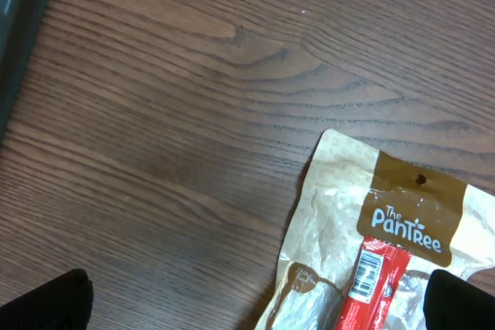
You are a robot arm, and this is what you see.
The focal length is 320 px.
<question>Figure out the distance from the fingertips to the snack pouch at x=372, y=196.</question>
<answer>approximately 15.1 cm</answer>
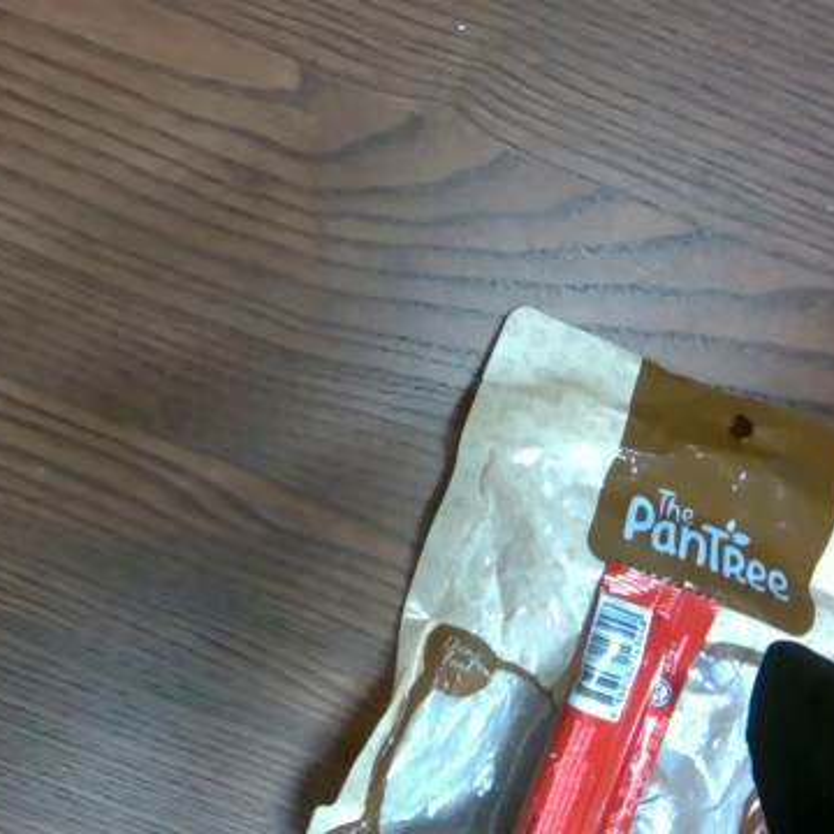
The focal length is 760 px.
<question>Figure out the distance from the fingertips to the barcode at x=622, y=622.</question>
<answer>approximately 14.1 cm</answer>
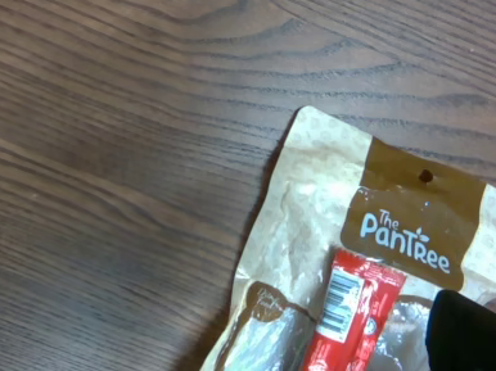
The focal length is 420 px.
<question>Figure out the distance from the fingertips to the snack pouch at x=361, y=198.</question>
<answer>approximately 15.1 cm</answer>
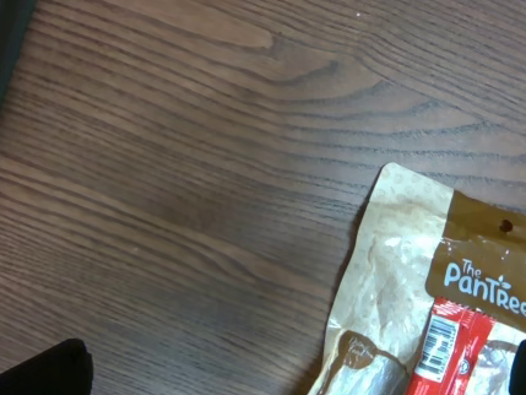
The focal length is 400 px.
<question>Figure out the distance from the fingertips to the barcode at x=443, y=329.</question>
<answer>approximately 14.1 cm</answer>
